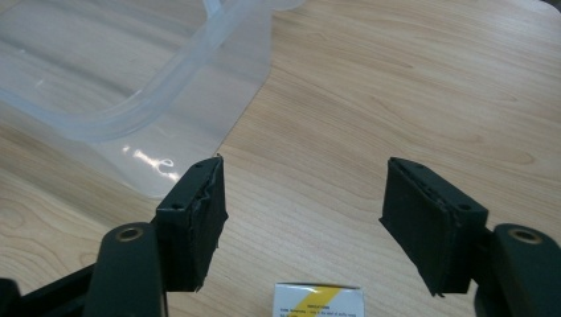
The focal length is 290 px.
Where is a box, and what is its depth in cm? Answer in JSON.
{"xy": [306, 300], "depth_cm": 13.9}
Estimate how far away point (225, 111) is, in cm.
25.4
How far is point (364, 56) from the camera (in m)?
0.292
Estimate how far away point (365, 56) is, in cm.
29.2
